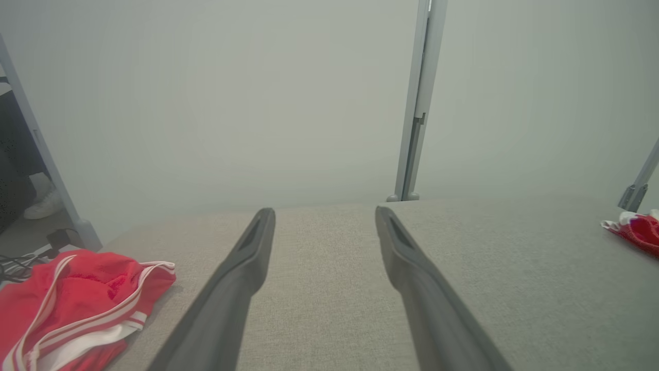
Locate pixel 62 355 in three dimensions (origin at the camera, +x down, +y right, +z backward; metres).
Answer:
(0.139, -0.233, -0.203)

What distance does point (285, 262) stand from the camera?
0.357m

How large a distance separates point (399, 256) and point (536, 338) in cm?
29.1

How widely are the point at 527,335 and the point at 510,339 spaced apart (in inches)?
0.88

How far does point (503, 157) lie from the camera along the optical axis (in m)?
0.841

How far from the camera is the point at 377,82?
2.242ft

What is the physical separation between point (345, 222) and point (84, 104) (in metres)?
0.698

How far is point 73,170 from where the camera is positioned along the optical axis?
2.145ft

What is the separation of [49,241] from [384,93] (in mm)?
1353

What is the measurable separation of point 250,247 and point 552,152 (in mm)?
1123

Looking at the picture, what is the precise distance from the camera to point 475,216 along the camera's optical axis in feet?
1.550

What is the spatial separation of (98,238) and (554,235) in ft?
3.753

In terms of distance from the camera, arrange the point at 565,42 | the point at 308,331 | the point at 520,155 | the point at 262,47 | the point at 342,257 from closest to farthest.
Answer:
the point at 308,331
the point at 342,257
the point at 262,47
the point at 565,42
the point at 520,155

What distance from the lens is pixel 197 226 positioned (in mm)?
463

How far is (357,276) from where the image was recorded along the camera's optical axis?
1.076ft

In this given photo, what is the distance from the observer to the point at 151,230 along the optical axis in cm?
47.1

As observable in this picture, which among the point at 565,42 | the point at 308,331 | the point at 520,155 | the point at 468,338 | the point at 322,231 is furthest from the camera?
the point at 520,155

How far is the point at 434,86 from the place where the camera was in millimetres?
713

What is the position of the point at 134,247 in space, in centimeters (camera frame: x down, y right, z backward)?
(8.5, -32.8, -41.3)

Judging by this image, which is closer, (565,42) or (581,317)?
(581,317)

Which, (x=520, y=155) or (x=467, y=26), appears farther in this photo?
(x=520, y=155)

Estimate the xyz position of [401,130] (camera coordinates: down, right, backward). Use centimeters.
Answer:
(-19.9, 21.3, -75.6)

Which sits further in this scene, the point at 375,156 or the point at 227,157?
the point at 375,156
